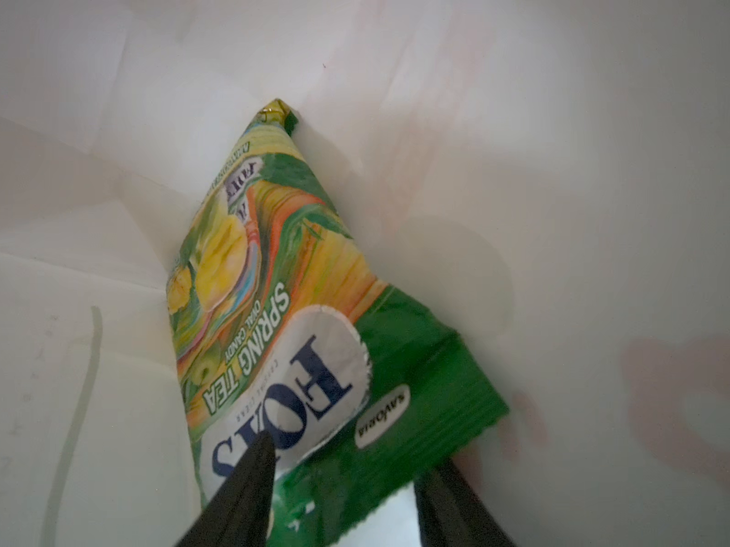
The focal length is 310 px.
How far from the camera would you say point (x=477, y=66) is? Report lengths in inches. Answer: 4.6 in.
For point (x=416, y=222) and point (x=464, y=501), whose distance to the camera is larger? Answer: Point (x=416, y=222).
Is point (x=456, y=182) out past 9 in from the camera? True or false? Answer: False.
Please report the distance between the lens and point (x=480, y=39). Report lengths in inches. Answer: 4.6 in.
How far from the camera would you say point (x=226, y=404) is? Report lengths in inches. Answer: 4.5 in.
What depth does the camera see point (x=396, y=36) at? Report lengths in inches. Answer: 5.2 in.
